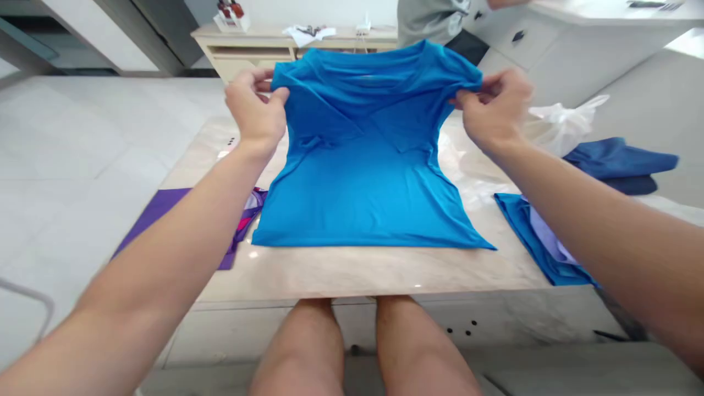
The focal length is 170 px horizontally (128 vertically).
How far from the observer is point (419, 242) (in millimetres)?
358

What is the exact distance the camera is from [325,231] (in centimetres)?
36.3

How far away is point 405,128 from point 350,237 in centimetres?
36.3

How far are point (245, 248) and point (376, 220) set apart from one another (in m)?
0.281

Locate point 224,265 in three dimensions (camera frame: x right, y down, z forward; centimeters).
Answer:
(-23.2, 16.6, 32.0)

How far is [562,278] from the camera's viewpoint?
320 mm

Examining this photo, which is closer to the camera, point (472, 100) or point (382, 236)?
point (472, 100)

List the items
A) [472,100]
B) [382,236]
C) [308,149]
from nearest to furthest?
[472,100] < [382,236] < [308,149]

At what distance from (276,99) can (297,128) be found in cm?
13.6

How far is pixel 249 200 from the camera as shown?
1.317 feet

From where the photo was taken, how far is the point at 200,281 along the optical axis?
0.198 m

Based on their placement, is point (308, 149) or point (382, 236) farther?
point (308, 149)

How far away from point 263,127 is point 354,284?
0.364 m

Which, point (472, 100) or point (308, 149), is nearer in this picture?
point (472, 100)

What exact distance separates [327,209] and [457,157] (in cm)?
68.2

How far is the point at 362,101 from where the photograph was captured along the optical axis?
328mm

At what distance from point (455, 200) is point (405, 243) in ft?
0.648

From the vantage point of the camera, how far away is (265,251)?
1.125 ft

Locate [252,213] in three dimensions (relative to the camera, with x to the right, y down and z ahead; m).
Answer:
(-0.214, 0.042, 0.378)

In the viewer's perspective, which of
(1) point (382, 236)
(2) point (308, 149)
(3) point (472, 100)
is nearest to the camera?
(3) point (472, 100)

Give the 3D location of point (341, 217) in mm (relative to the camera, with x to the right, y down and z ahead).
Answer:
(-18, 56, 386)

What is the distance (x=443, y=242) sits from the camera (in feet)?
1.177

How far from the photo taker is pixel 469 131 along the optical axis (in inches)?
9.99
